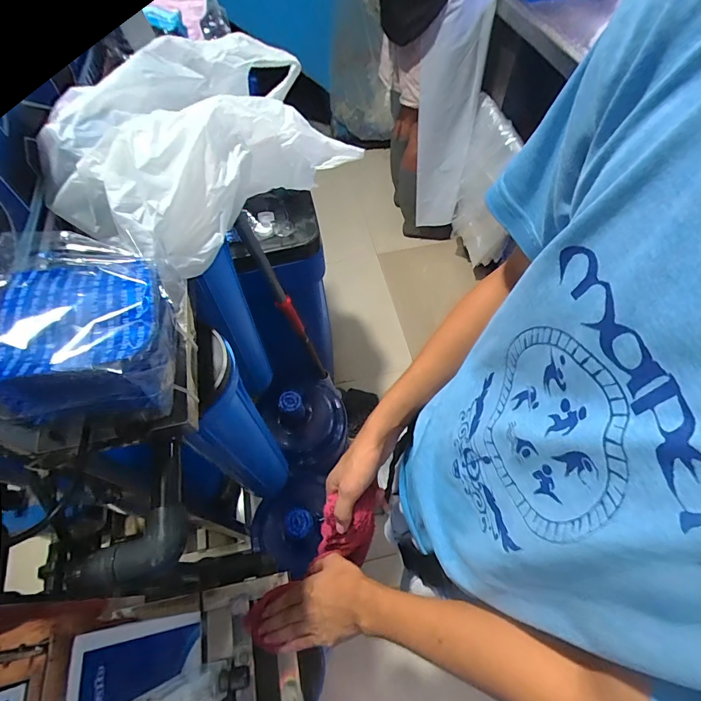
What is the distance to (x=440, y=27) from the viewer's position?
1.280 meters

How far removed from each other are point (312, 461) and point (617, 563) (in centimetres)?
90.1

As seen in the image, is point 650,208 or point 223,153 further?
point 223,153

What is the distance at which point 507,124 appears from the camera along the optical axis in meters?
1.382

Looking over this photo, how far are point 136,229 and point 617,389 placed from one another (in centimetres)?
39.2

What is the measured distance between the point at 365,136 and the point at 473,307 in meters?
2.475

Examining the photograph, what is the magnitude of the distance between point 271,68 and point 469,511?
0.606 m

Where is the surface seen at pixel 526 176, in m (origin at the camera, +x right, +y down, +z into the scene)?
(0.144, -0.142, 0.324)

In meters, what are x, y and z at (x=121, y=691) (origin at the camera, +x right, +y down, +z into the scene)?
(-0.220, 0.329, 0.381)

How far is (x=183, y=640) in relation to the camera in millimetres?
475

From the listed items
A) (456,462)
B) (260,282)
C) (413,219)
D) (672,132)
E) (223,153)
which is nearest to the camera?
(672,132)

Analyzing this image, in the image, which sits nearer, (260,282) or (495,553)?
(495,553)

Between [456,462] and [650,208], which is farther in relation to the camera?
[456,462]

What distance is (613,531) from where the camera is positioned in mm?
196

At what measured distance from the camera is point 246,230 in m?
0.671

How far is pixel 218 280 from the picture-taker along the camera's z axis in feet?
2.339

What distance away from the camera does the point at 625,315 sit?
0.641 ft

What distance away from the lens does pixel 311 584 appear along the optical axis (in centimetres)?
48.2

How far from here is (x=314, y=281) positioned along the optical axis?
0.909m

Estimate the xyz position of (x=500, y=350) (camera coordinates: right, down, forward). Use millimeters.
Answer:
(121, 0, 320)

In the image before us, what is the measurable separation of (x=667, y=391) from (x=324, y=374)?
3.511 feet

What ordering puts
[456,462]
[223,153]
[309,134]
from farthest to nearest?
[309,134]
[223,153]
[456,462]

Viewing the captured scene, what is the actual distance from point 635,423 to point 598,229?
0.331 feet
